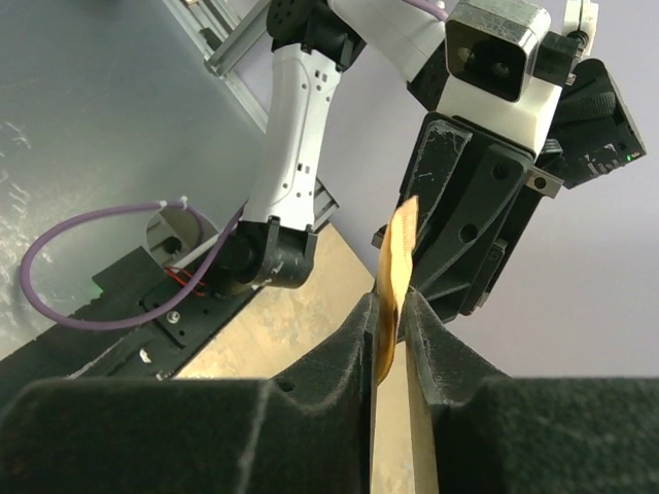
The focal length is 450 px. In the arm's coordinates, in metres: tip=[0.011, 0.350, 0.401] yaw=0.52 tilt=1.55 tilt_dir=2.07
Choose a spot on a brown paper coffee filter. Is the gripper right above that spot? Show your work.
Brown paper coffee filter: pixel (399, 242)
Spot straight below the gripper: (37, 467)
Offset right in the picture ≈ -0.012 m (measured parallel to the ground, though from here the point appears right of the landing spot)
Offset up in the picture ≈ 0.009 m
Picture right, in the arm's axes = (cos(yaw), sin(yaw)) = (cos(0.52), sin(0.52)) = (0.868, 0.497)
Picture up, in the arm's axes = (-sin(yaw), cos(yaw)) = (-0.497, 0.868)
Move = offset right × picture right + offset up × picture up = -0.012 × (0.868, 0.497) + 0.009 × (-0.497, 0.868) = (-0.015, 0.002) m
New position = tip + move = (0.011, 0.350) + (-0.015, 0.002) = (-0.004, 0.352) m
Distance to move = √((-0.015)² + 0.002²) = 0.015 m
Lined up (within 0.02 m)? 0.015 < 0.02, so yes
